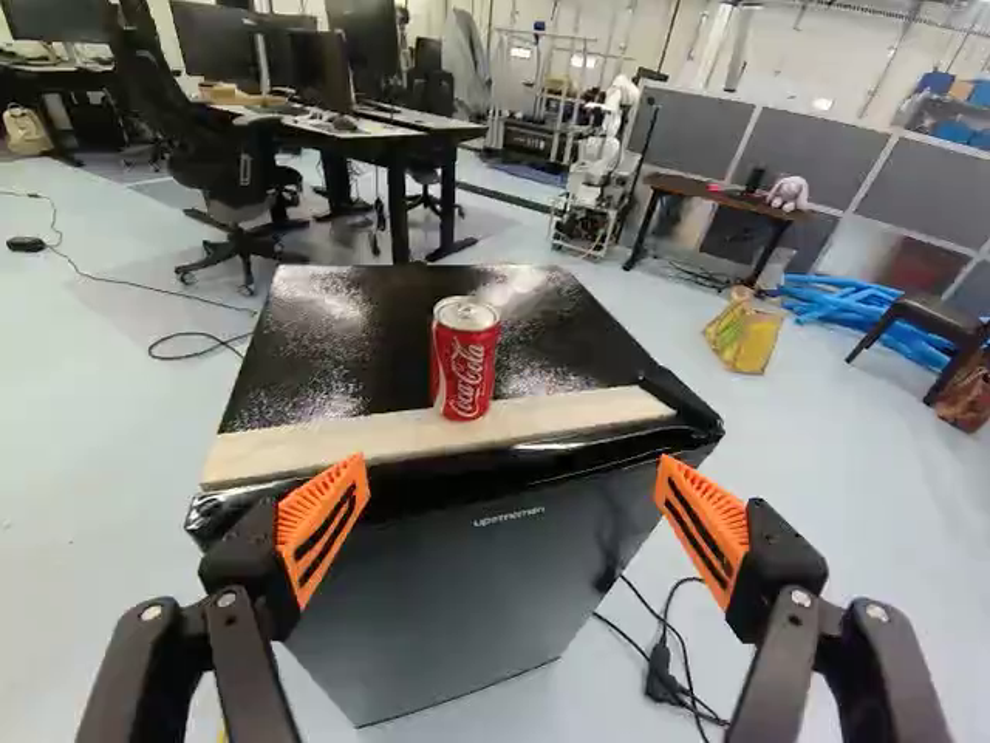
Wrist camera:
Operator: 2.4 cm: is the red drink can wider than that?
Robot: Yes.
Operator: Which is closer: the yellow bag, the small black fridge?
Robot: Going with the small black fridge.
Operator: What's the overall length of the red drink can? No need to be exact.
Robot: 11 cm end to end.
